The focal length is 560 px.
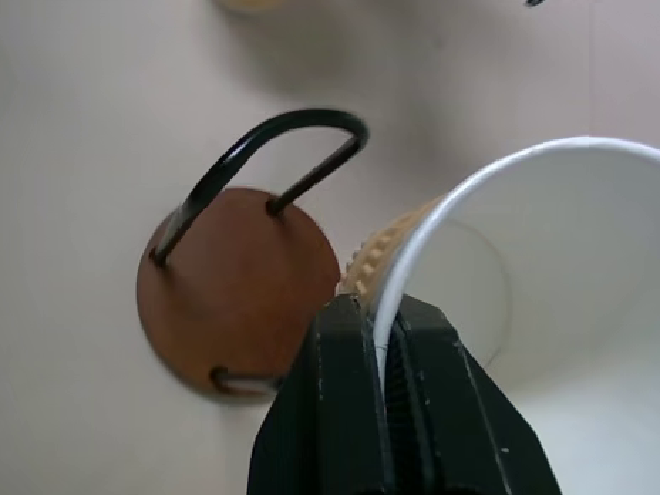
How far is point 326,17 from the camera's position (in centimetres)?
33.4

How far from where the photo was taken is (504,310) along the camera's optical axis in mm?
152

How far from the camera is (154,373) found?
265 mm

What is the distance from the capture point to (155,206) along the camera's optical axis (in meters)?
0.28

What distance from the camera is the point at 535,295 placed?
0.14 m

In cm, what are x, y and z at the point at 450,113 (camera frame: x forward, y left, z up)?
(36.2, -7.7, 8.6)

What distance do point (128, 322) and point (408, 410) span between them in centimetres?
22.5

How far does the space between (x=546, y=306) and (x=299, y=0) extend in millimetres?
257

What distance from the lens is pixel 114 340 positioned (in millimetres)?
260

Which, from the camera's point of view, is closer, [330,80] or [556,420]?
[556,420]

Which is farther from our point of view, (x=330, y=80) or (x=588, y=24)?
(x=588, y=24)

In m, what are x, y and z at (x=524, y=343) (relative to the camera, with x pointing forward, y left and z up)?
(0.149, -0.051, -0.025)

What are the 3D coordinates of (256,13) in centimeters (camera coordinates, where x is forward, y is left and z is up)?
(31.6, 4.1, 13.2)

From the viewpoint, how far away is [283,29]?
0.32 metres

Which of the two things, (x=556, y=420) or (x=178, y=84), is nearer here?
(x=556, y=420)

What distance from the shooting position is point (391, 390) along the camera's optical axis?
0.07 meters

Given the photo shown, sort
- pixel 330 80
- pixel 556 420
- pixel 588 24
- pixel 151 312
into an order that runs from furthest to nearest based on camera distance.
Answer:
pixel 588 24 > pixel 330 80 > pixel 151 312 > pixel 556 420

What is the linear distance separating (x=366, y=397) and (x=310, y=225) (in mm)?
241

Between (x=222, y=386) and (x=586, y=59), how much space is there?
0.36m

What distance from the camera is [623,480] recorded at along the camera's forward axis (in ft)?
0.35

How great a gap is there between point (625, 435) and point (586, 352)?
0.02m

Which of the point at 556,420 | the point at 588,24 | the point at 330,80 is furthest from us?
the point at 588,24

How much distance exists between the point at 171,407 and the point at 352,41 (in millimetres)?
232
